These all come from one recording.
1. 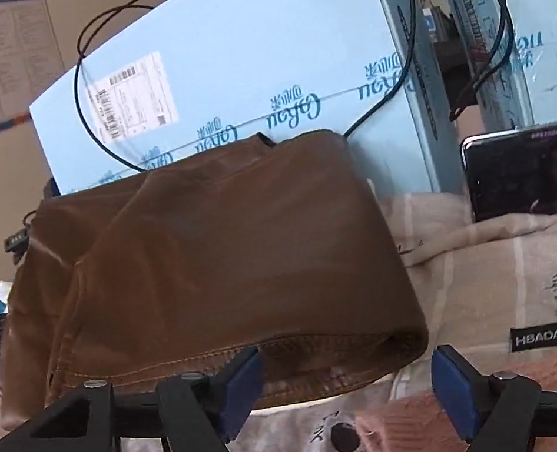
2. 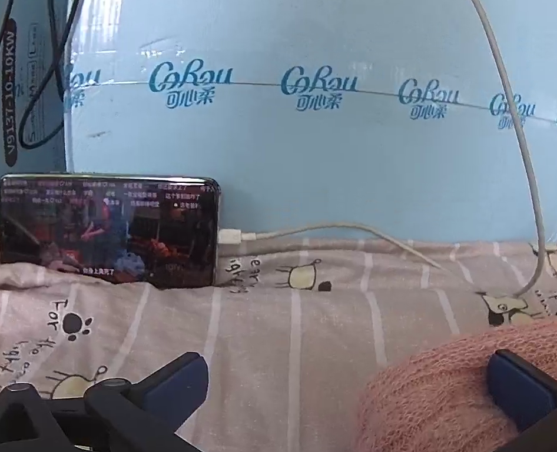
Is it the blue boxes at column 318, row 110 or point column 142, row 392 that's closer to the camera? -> point column 142, row 392
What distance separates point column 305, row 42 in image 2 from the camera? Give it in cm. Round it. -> 28
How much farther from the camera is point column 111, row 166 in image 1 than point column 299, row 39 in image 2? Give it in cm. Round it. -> 20
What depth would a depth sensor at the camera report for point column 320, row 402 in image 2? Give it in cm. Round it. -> 19
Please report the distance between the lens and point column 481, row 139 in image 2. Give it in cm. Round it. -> 33
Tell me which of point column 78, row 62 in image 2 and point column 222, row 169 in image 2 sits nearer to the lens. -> point column 78, row 62 in image 2
